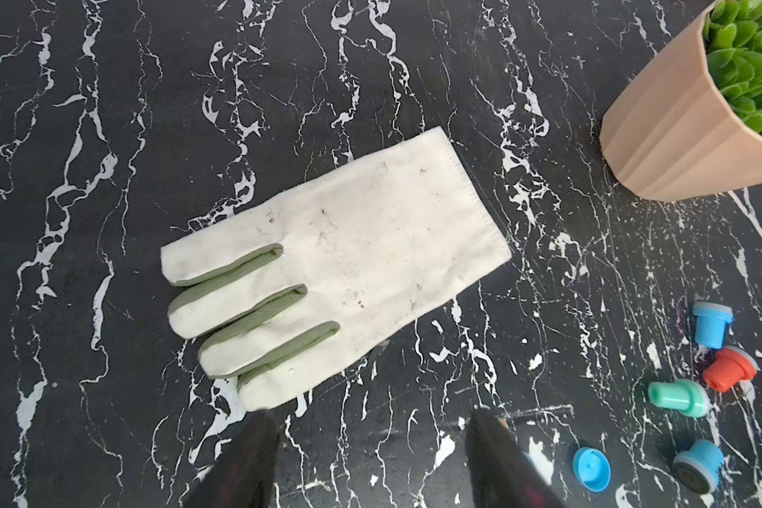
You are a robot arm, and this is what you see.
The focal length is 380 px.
the on-screen vertical direction for getting the potted plant to the white glove is down
The horizontal direction the white glove must move in the image to reach the potted plant is right.
